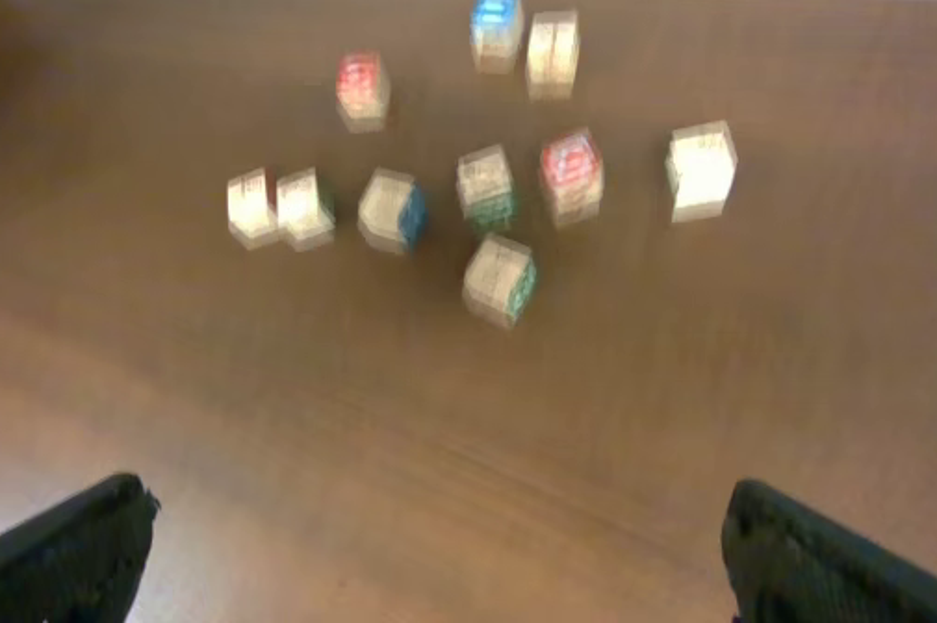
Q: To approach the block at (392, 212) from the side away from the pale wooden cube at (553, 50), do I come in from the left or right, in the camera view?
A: left
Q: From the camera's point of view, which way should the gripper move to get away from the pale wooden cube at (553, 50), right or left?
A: left
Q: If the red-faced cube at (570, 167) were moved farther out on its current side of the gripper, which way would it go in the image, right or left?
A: right
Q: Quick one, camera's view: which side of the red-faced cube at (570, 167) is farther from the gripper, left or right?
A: right
